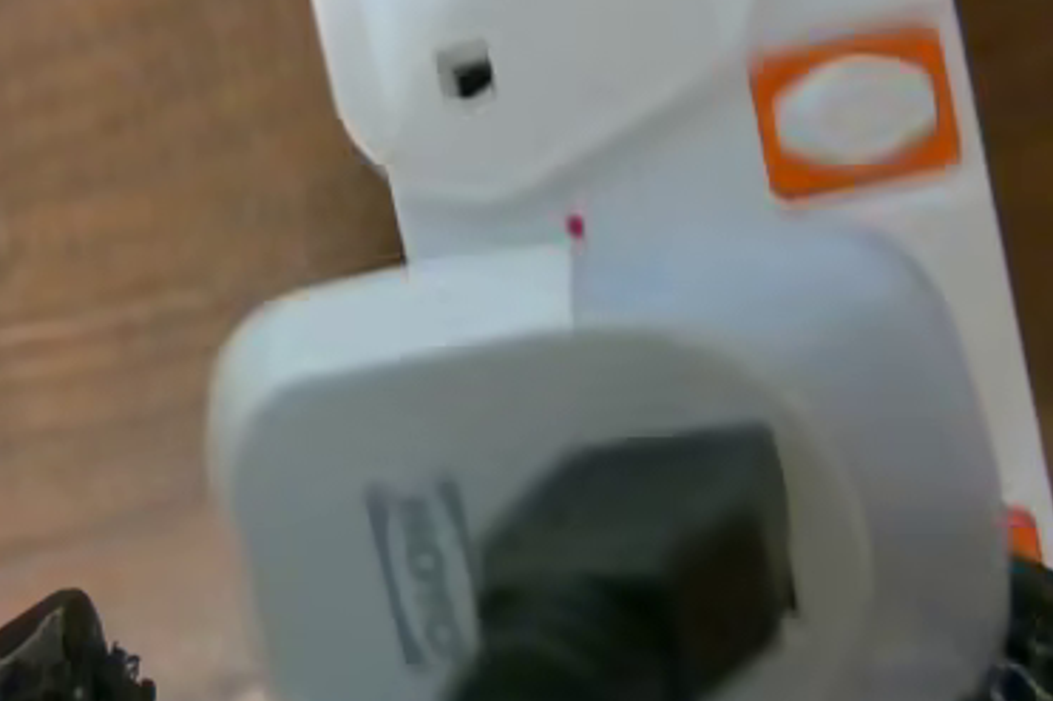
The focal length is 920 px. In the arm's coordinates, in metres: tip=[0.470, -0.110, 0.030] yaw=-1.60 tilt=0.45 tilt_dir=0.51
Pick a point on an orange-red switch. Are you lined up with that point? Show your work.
Orange-red switch: at (855, 109)
Where the gripper would land: (480, 645)
Gap right in the image ~ 0.037 m
Gap up in the image ~ 0.056 m
Image right, in the arm's axes = (cos(yaw), sin(yaw)) = (cos(-1.60), sin(-1.60)) = (-0.029, -1.000)
Image up, in the arm's axes = (-sin(yaw), cos(yaw)) = (1.000, -0.029)
Move = gap right * image right + gap up * image up = 0.037 * (-0.029, -1.000) + 0.056 * (1.000, -0.029) = (0.055, -0.039) m
Goal = tip + move = (0.470, -0.110) + (0.055, -0.039) = (0.525, -0.149) m
Length of the move = sqrt(0.055**2 + (-0.039)**2) = 0.067 m
Lined up (within 0.02 m)? 0.067 >= 0.02, so no
